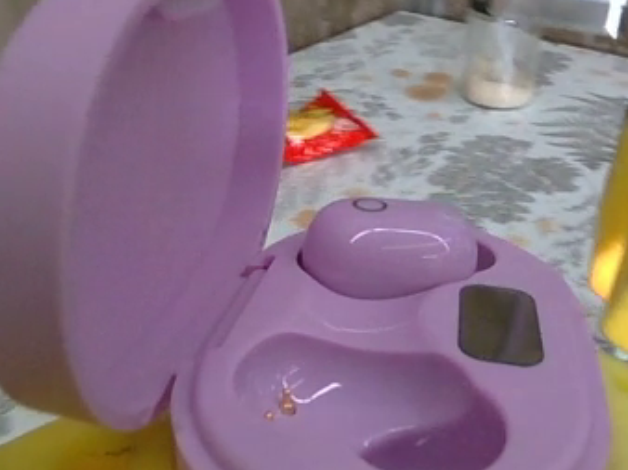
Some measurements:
Input: Where should a robot be, right or left of the lid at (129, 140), to pull it away from the side edge of the picture it's nearest?
Output: right
Input: Suppose the image is a map with north at the bottom. Is the earbud at (368, 248) north of the lid?
Output: yes
Input: If someone who confuses left with right were asked to point at the object on the left here, which would they point at, the lid or the earbud at (368, 248)?
Output: the earbud
